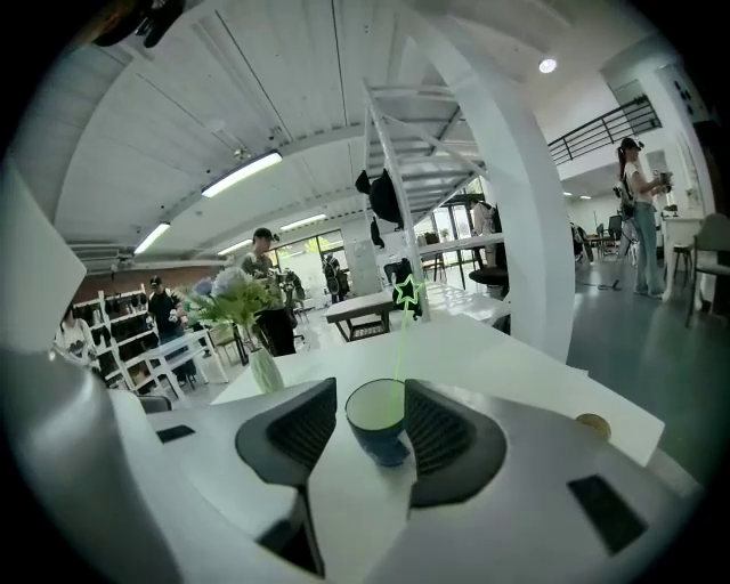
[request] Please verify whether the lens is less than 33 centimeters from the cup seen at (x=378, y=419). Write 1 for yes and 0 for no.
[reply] 1
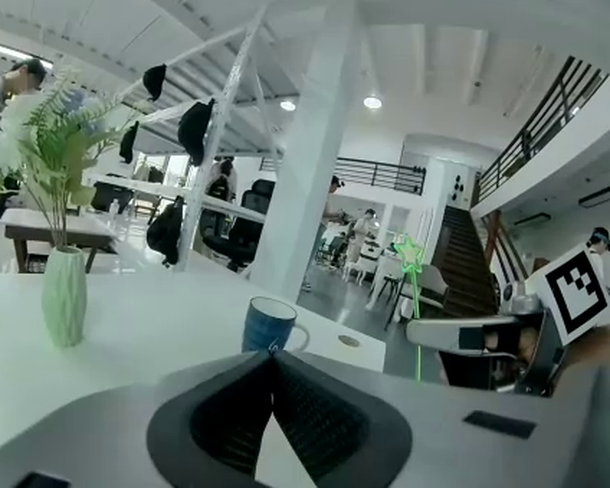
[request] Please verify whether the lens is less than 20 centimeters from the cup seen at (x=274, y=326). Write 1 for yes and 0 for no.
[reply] 0
